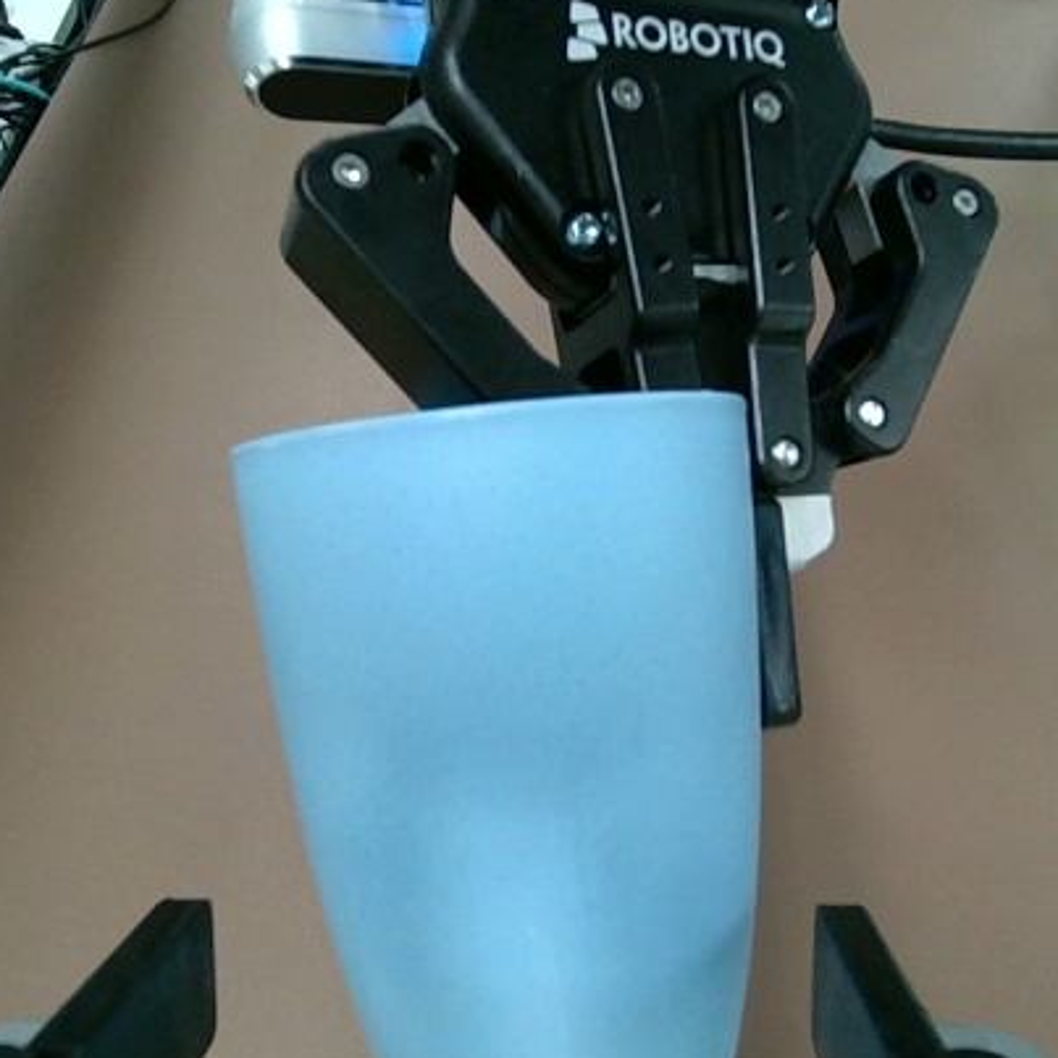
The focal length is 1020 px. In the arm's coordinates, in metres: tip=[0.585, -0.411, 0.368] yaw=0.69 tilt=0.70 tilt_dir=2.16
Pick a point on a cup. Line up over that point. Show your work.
Cup: pixel (510, 767)
Where the gripper would land: (519, 923)
Offset right in the image ≈ -0.002 m
Offset up in the image ≈ 0.008 m
Image right, in the arm's axes = (cos(yaw), sin(yaw)) = (cos(0.69), sin(0.69)) = (0.771, 0.637)
Image up, in the arm's axes = (-sin(yaw), cos(yaw)) = (-0.637, 0.771)
Move = offset right × image right + offset up × image up = -0.002 × (0.771, 0.637) + 0.008 × (-0.637, 0.771) = (-0.007, 0.005) m
Target = tip + move = (0.585, -0.411) + (-0.007, 0.005) = (0.578, -0.406) m
Distance to move = √((-0.007)² + 0.005²) = 0.009 m
Lined up already (within 0.02 m)? 0.009 < 0.02, so yes
